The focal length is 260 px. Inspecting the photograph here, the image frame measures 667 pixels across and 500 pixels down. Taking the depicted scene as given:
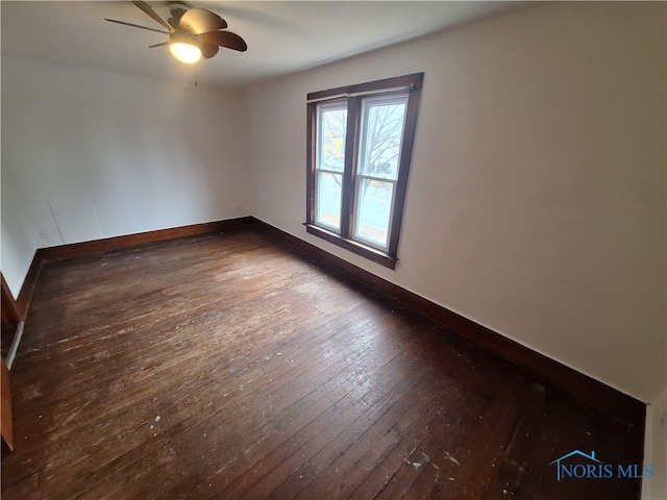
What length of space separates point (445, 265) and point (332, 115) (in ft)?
6.61

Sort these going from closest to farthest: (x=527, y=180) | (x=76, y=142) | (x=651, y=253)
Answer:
1. (x=651, y=253)
2. (x=527, y=180)
3. (x=76, y=142)

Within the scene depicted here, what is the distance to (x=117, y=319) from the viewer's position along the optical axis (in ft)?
7.06

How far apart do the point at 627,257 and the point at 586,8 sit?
1.27m

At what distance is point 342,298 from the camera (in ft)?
8.43

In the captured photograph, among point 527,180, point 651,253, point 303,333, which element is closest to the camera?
point 651,253

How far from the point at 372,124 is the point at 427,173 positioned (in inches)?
31.3

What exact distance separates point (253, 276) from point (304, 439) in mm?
1876

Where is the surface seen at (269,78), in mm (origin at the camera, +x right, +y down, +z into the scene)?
(-801, -2143, 3240)

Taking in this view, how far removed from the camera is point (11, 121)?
2.61m

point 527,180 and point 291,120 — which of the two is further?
point 291,120

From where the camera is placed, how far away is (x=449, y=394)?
5.29 ft

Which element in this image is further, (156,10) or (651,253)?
(156,10)

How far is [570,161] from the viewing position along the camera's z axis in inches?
56.9

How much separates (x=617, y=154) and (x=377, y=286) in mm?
1916

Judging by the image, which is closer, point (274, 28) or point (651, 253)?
point (651, 253)

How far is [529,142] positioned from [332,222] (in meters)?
2.07

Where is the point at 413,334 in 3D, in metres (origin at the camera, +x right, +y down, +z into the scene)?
(0.65, 0.69, 2.11)

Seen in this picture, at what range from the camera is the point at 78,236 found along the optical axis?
3.21 m

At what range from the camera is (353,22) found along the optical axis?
1.66m

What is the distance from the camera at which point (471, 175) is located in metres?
1.85

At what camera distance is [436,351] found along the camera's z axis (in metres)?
1.95

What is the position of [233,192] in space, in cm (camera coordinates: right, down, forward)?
(-165, -96, 430)
